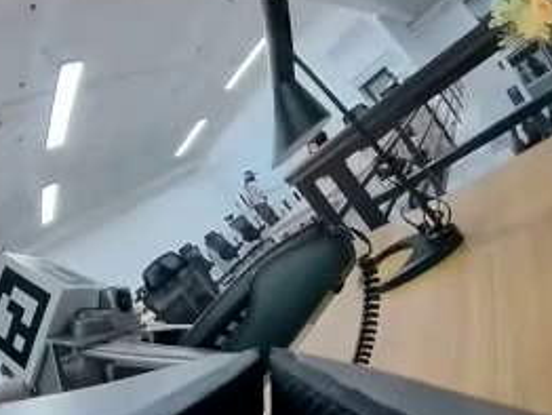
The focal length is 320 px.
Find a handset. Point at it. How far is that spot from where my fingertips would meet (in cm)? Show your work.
Where the fingertips would meet: pixel (252, 343), depth ≈ 10.7 cm
Handset: pixel (283, 283), depth ≈ 18.6 cm
Forward = object depth − fingertip depth = 18.6 − 10.7 = 7.9 cm
Right of the fingertips ≈ 1.4 cm
Down from the fingertips ≈ 0.1 cm
Distance = √(forward² + right² + down²) = √(7.9² + 1.4² + 0.1²) = 8.0 cm
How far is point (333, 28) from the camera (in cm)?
490.2
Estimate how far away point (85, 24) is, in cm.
274.0
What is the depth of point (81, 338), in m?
0.17
